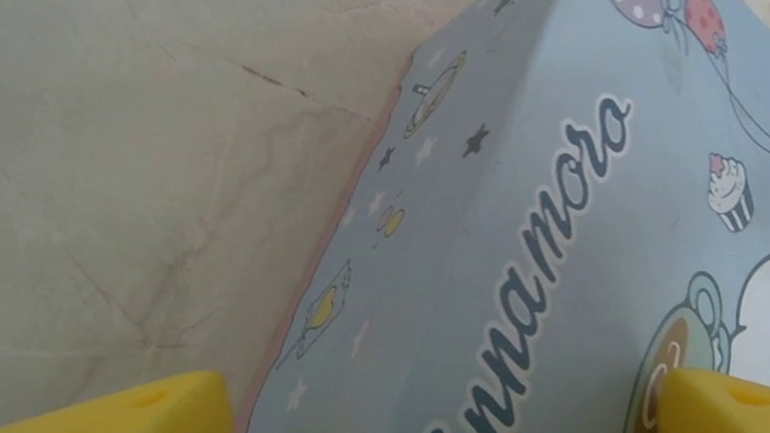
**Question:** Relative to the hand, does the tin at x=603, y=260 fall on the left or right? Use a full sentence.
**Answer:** With the gripper as reference, the tin at x=603, y=260 sits to the right.

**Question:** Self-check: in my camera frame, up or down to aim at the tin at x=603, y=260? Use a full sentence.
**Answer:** For the fingers to point right at the tin at x=603, y=260, the wrist-cam view says move up.

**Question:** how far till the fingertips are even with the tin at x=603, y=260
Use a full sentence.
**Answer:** The gripper's remaining advance to be level with the tin at x=603, y=260 is 0.008 meters.

